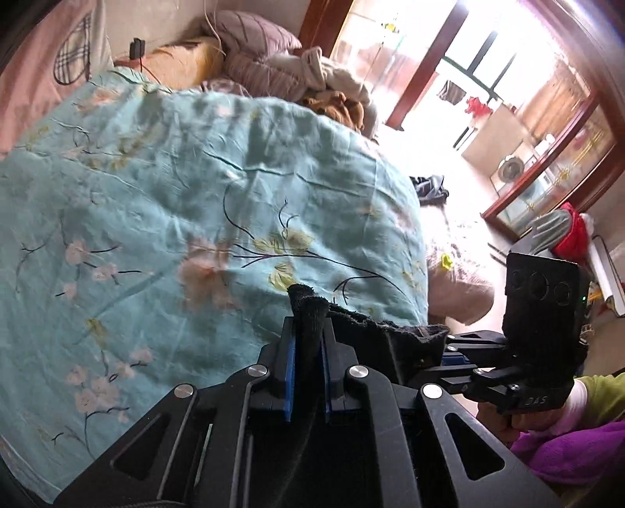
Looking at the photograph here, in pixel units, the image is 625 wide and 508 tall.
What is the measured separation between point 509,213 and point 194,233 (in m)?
2.97

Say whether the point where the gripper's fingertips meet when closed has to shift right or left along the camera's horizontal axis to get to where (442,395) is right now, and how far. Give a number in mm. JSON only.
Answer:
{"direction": "right", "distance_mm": 43}

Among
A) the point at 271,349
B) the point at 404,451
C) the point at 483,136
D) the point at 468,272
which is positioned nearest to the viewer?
the point at 404,451

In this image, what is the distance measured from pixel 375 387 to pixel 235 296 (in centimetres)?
13.6

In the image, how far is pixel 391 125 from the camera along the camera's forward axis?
153.2 centimetres

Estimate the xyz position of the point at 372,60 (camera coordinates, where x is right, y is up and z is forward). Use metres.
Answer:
(0.484, 1.496, 1.267)

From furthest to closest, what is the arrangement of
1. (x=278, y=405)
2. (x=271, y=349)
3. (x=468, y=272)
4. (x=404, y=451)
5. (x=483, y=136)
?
(x=483, y=136)
(x=468, y=272)
(x=271, y=349)
(x=278, y=405)
(x=404, y=451)

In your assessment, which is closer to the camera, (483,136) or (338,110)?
(338,110)

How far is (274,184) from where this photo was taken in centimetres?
23.8

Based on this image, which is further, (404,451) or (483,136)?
(483,136)

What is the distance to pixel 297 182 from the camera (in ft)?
0.80

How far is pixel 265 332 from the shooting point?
173 millimetres

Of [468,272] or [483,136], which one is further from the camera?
[483,136]

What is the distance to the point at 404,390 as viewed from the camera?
0.230 feet

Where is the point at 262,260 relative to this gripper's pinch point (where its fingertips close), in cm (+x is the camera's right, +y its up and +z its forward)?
(-3.7, 3.6, 6.6)

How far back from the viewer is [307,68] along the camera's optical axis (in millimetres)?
922

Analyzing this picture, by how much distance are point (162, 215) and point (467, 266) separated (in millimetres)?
1075

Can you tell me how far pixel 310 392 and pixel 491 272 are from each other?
125.7cm

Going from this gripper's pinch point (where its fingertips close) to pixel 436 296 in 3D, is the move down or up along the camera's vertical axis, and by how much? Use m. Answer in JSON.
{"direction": "down", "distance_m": 0.109}

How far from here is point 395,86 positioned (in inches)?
54.22

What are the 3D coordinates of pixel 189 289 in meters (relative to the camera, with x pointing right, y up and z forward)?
(-0.094, -0.021, 0.175)

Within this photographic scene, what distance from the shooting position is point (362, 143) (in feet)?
0.96

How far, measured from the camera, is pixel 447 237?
903mm

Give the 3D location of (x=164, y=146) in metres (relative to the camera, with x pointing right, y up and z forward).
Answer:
(-0.169, 0.137, 0.225)

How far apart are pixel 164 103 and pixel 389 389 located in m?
0.42

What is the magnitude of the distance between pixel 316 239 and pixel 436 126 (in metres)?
3.12

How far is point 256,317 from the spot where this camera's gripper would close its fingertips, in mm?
59
